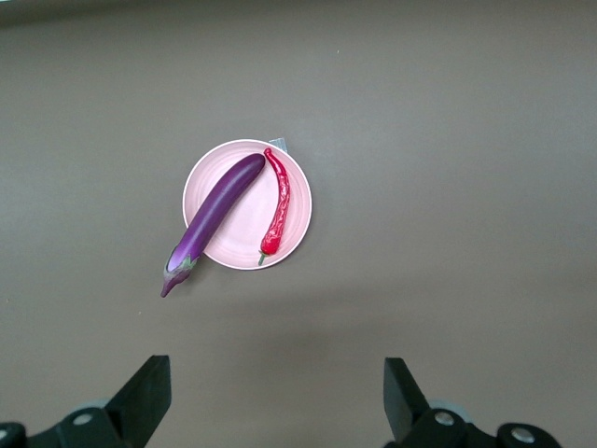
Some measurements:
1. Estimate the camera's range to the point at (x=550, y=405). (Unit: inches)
22.3 inches
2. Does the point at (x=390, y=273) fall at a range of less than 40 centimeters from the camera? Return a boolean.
false
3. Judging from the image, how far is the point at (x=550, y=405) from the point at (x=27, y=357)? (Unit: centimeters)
85.6 centimeters
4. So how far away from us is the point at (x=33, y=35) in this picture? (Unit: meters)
0.567 meters
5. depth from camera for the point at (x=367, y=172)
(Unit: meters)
0.560 meters
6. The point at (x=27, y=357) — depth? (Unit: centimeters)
60.0 centimeters
